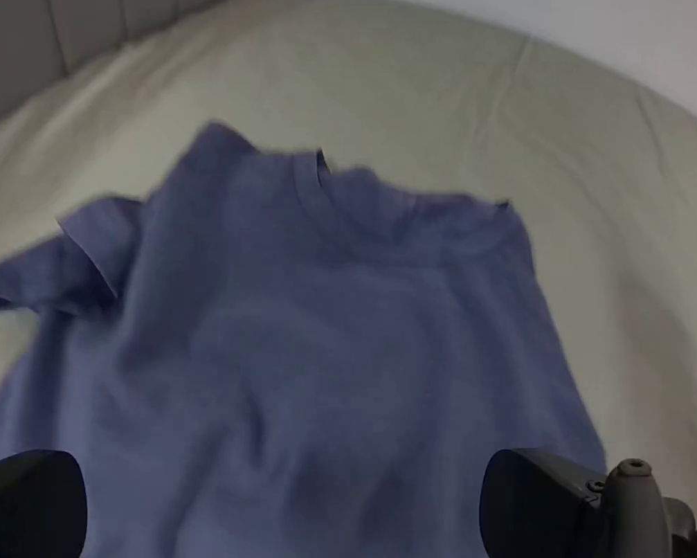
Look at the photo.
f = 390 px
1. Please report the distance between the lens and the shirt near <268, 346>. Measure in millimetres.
Looks like 213 mm.
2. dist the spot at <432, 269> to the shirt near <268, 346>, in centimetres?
Just about 12 cm.
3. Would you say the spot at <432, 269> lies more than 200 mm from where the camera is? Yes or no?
yes
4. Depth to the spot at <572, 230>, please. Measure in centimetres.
32 cm.
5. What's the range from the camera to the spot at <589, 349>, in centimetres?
Estimated at 25 cm.
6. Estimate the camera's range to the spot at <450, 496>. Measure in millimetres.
178 mm, roughly.
